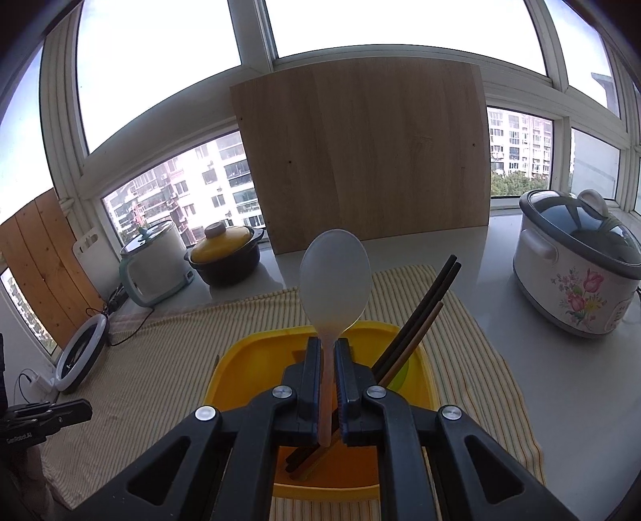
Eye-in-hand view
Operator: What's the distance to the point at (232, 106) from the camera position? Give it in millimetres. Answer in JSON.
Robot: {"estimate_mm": 411}
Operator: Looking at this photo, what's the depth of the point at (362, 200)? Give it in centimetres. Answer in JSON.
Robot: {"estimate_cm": 50.6}
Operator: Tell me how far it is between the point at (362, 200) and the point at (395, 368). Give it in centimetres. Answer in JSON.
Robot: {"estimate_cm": 43.2}
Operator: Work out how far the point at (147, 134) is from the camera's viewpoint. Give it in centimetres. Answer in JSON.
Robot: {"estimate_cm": 42.7}
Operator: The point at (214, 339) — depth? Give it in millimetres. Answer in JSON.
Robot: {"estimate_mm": 379}
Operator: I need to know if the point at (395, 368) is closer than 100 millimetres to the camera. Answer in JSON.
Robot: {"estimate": false}
